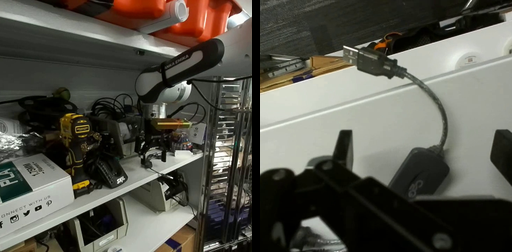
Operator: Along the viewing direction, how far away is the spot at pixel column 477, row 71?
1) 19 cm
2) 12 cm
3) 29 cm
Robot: 1
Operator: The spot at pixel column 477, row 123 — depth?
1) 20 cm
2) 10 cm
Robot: 1
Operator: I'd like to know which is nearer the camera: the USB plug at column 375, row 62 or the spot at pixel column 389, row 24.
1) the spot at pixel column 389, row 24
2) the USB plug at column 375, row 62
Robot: 2
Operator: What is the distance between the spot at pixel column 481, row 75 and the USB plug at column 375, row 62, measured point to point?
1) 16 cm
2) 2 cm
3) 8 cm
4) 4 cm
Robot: 3
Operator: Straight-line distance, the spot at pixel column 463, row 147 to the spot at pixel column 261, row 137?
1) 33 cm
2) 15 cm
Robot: 2
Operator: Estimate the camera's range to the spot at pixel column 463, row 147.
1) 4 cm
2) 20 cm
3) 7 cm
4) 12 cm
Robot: 2
